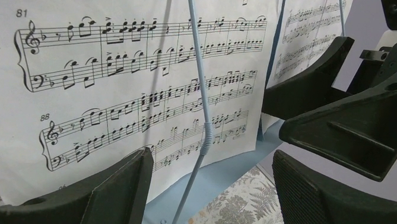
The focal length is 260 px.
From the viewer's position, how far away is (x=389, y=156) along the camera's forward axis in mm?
166

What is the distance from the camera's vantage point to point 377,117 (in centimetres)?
17.4

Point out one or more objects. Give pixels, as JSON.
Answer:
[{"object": "thin wire page holder", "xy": [203, 96]}]

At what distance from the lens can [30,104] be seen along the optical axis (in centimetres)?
11.0

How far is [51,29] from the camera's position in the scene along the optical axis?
0.105 m

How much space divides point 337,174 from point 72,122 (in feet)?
2.772

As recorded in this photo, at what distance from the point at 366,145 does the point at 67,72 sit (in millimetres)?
197

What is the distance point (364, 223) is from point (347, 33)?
0.726m

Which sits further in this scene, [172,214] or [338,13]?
[338,13]

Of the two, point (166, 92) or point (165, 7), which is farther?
point (166, 92)

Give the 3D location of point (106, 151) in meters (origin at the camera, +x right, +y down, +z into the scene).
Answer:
(-0.052, 0.022, 0.149)

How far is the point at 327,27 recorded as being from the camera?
0.326 m

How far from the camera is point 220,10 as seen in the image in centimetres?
17.2

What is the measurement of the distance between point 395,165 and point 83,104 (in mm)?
809

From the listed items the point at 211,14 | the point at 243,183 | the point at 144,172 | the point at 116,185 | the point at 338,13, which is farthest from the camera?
the point at 243,183

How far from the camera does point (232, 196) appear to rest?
779 millimetres

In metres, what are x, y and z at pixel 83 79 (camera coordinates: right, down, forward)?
(-0.054, -0.015, 0.123)

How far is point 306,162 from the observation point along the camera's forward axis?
2.762 ft
